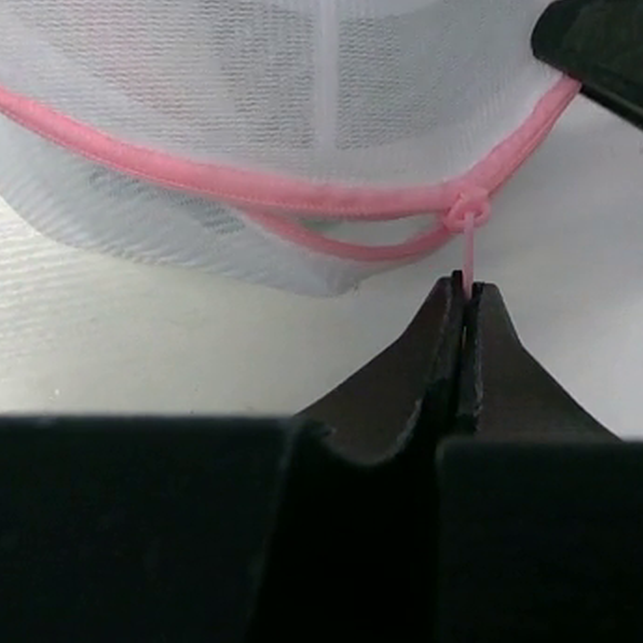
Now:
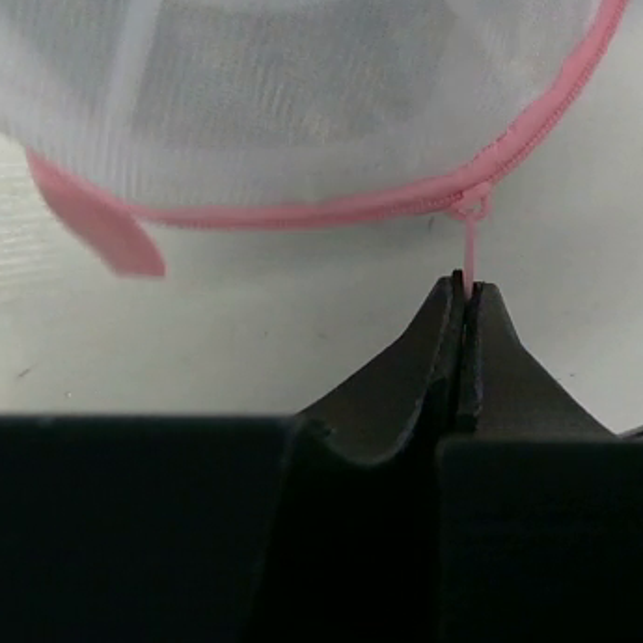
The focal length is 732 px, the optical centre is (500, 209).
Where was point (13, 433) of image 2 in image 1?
on the gripper
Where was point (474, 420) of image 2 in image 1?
on the gripper
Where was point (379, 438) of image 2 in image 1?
on the gripper
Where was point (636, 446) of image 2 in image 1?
on the gripper
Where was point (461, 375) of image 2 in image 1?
on the gripper
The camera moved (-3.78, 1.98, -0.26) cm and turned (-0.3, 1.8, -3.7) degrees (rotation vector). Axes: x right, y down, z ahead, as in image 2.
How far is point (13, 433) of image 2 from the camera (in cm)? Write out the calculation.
In image 1: it moves with the camera, so can't triangulate
Estimated depth ≈ 3.4 cm
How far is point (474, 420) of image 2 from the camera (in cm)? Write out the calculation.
In image 1: it moves with the camera, so can't triangulate
Estimated depth ≈ 8.0 cm
